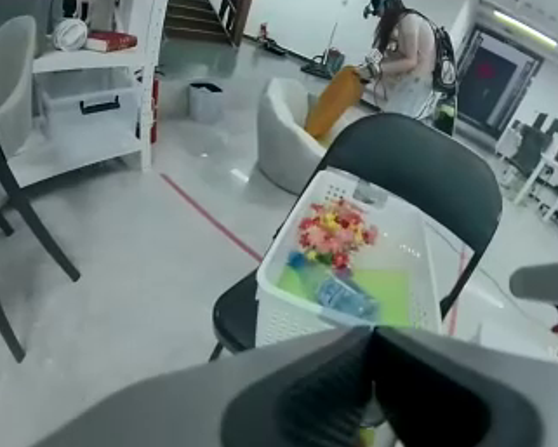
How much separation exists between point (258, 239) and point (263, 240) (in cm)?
2.6

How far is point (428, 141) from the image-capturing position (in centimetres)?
50.3

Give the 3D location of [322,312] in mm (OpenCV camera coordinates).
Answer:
(47, 104, 300)

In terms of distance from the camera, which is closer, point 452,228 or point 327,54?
point 452,228

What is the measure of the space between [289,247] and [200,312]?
0.59 metres

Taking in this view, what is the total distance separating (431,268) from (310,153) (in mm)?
1040

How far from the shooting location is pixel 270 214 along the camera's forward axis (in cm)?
139.4

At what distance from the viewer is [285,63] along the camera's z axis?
3.94 m

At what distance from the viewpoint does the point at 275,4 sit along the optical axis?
4182 millimetres

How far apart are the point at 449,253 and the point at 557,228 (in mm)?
2589

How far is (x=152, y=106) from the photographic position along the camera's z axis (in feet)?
4.92

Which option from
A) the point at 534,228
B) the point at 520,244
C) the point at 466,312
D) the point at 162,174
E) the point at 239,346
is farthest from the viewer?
the point at 534,228

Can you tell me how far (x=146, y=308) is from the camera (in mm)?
910

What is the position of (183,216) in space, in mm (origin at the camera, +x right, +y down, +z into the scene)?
(-445, -28, 1265)

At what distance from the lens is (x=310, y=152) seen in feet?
4.34

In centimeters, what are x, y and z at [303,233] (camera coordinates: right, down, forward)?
(4.5, 2.0, 49.9)

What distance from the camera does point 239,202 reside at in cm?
141.7

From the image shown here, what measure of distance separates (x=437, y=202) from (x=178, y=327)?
0.87m

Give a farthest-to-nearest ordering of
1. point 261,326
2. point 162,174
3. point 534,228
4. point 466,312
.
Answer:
point 534,228 → point 162,174 → point 466,312 → point 261,326

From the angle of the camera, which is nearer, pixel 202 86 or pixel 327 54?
pixel 202 86

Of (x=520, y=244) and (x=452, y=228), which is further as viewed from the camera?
(x=520, y=244)

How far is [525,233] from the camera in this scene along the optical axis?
1868 mm

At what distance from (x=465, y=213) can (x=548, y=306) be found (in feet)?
5.39
